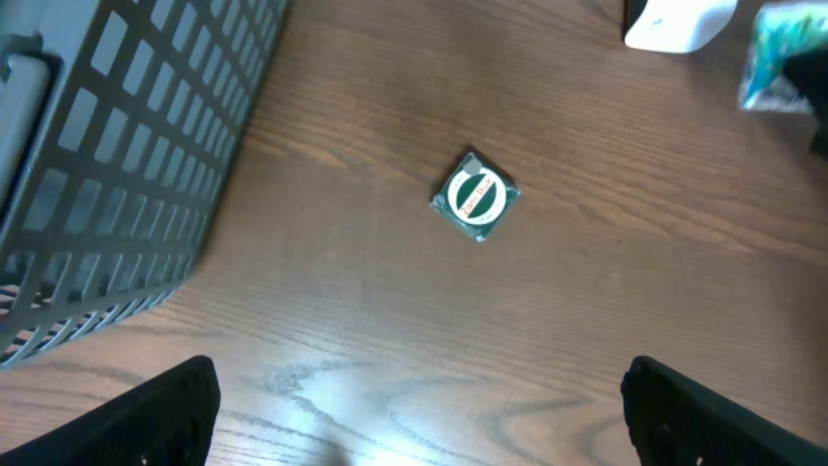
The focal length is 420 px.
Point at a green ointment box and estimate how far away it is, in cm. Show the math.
Location: (475, 198)
Opposite edges: (454, 224), (497, 169)
Span in the image = √((497 − 454)² + (224 − 169)²) = 70 px
Actual span ≈ 6.8 cm
Distance = focal length × actual span ÷ span in the image = 420 × 6.8 ÷ 70 = 40.8 cm
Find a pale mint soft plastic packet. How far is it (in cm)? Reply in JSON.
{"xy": [792, 23], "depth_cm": 30.0}
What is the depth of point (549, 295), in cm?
42.8
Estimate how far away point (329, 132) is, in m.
0.425
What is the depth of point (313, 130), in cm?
42.4
